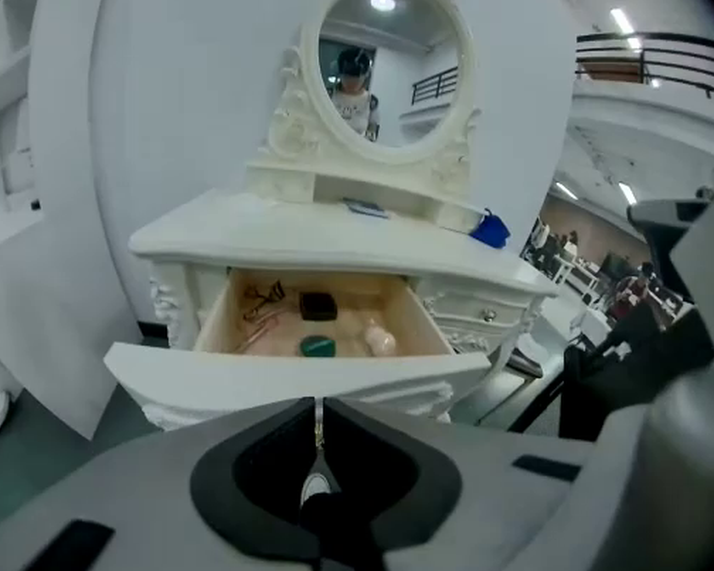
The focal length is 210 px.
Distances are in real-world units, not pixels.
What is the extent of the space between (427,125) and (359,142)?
0.804 ft

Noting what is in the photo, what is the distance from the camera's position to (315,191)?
0.575m

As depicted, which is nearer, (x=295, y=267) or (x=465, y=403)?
(x=295, y=267)

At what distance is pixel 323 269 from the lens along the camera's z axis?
0.308m

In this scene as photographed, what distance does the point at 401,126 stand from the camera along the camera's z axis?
1.954ft

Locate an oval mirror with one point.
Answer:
[384,57]

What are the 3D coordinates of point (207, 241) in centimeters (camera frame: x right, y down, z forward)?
(-20.7, -6.5, 25.3)

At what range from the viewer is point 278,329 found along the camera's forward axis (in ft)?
1.084

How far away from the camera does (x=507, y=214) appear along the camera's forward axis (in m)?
0.849

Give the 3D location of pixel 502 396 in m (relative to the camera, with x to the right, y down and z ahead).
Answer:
(0.870, 0.624, 1.081)

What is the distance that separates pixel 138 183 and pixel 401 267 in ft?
2.783

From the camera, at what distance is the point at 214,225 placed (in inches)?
11.79

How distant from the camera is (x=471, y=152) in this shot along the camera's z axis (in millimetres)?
663

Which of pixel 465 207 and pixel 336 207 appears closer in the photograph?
pixel 336 207

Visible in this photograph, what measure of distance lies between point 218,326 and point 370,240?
0.287m

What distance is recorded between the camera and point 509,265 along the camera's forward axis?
0.525 meters

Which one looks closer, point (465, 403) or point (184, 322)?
point (184, 322)

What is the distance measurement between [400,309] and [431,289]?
7.8 centimetres
